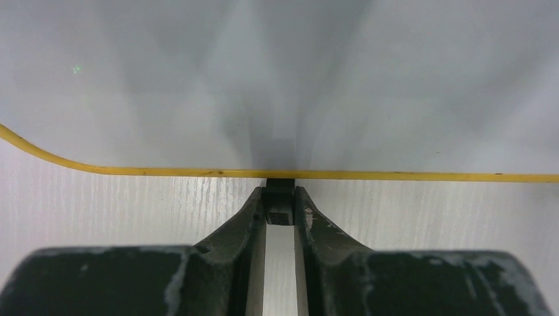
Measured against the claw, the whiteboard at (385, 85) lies right.
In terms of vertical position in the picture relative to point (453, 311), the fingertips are further up.
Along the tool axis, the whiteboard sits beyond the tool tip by 4 centimeters.
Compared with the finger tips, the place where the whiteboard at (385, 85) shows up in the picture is higher.
